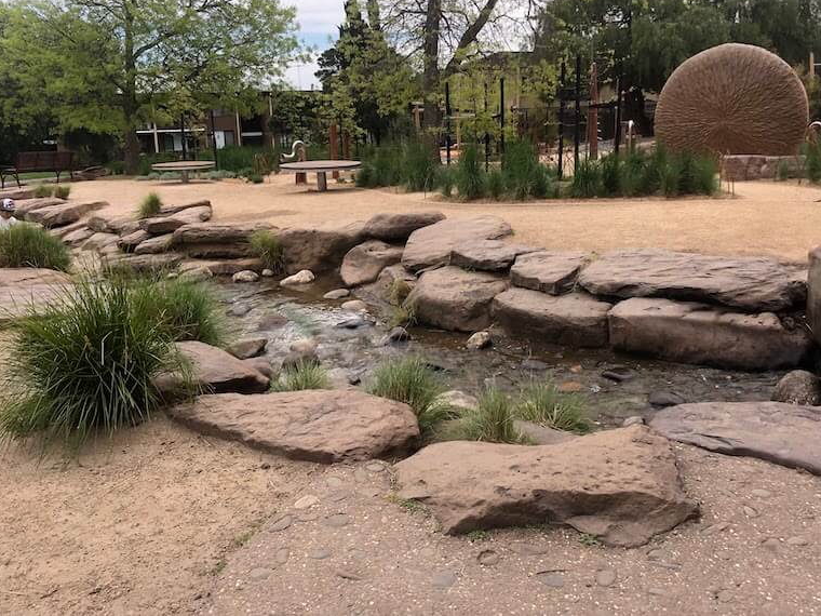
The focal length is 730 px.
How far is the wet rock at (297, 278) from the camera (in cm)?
769.5
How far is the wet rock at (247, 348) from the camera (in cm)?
521.5
